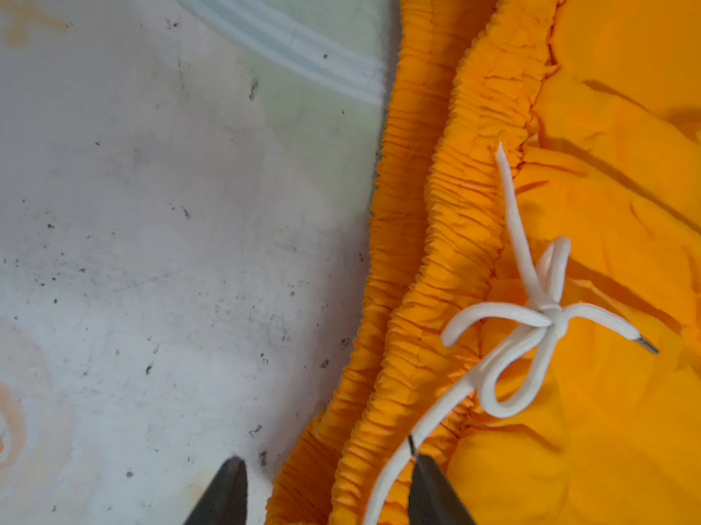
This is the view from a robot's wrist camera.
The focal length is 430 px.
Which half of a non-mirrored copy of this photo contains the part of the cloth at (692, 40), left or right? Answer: right
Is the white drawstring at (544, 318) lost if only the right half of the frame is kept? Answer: no
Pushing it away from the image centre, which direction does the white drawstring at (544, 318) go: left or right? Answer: right
